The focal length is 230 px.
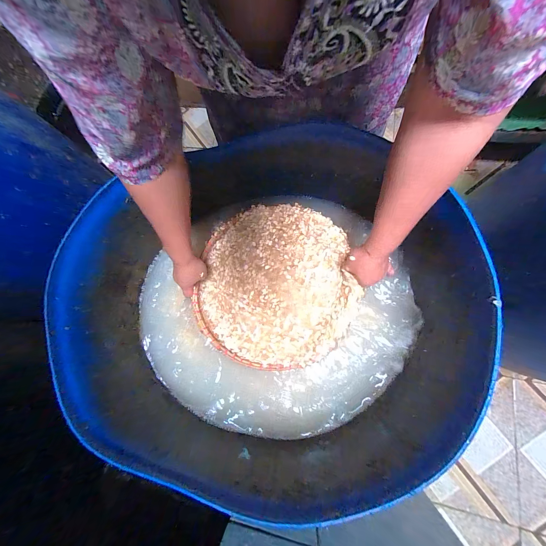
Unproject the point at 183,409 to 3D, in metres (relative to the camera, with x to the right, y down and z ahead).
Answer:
(-0.185, 0.283, 0.475)

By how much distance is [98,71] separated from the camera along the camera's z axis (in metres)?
0.184

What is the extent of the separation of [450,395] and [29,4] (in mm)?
538

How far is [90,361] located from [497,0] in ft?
2.010

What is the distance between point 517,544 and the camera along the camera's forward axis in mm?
659

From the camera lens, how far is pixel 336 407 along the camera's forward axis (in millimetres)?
464

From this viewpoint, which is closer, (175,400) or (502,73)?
(502,73)

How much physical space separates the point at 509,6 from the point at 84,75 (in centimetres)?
29.3

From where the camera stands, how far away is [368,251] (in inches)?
14.81

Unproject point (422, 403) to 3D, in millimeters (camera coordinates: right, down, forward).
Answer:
(227, 199, 350)

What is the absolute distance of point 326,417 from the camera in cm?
45.7

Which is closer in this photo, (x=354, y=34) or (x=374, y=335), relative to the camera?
(x=354, y=34)

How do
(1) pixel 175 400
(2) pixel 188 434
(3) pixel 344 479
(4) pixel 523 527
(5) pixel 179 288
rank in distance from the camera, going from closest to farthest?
(3) pixel 344 479, (2) pixel 188 434, (1) pixel 175 400, (5) pixel 179 288, (4) pixel 523 527

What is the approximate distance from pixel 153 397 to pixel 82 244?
0.327 m

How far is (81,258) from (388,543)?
700 mm

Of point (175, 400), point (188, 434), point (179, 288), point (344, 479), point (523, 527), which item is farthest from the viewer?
point (523, 527)

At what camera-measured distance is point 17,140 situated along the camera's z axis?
414 millimetres

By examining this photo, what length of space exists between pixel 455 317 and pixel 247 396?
409mm

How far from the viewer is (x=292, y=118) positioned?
1.506 ft

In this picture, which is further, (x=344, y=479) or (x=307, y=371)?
(x=307, y=371)

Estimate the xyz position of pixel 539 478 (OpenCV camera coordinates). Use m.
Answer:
(0.781, 0.603, 0.676)

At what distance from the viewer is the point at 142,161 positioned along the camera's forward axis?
0.282 m

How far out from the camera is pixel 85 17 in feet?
0.498
